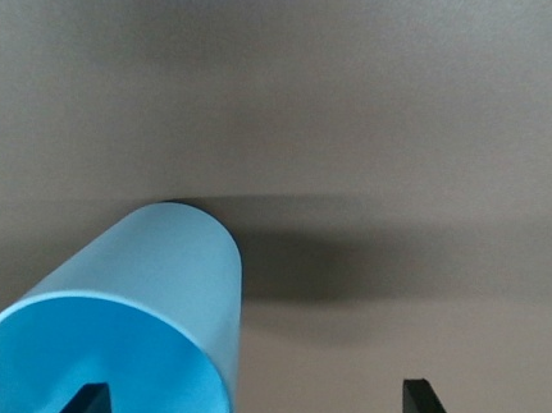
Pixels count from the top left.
How far left or right should I steer the arm to line up with the light-blue tapered plastic cup at (x=176, y=294)?
Answer: Left 2.3 cm
What is the up/down distance the TCP must travel in the tool frame to align with the light-blue tapered plastic cup at (x=176, y=294)?
Answer: Up 3.6 cm
Give me the range from the camera to the light-blue tapered plastic cup at (x=176, y=294).
Answer: 14.6 cm
